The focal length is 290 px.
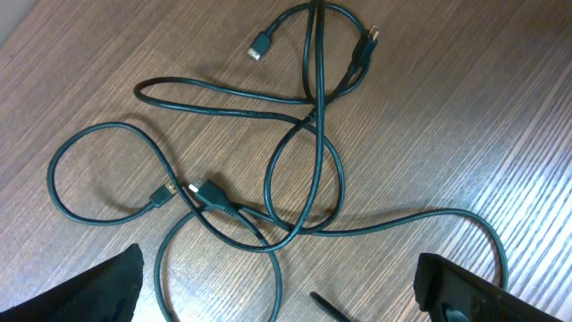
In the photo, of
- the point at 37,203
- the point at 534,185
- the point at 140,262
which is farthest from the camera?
the point at 37,203

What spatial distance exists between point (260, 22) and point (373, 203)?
0.225 meters

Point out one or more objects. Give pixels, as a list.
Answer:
- cables (307, 116)

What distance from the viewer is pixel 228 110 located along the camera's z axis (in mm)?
287

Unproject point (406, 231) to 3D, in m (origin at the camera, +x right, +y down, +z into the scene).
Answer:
(0.118, 0.068, 0.277)

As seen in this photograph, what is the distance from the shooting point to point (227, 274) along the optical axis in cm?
28.2

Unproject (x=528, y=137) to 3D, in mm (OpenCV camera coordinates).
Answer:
(241, -22, 282)

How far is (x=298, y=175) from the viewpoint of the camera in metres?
0.290

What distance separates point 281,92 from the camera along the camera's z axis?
303 mm

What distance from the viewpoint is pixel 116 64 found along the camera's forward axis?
0.318m

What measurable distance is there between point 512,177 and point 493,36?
0.147 m

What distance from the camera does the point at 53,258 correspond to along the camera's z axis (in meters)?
0.294

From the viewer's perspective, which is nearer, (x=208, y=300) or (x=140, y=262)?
(x=140, y=262)

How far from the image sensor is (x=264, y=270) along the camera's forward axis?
0.280 meters

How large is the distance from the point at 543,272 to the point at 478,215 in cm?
7.5

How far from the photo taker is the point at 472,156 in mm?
283

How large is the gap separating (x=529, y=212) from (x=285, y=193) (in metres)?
0.233

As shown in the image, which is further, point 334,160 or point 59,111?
point 59,111
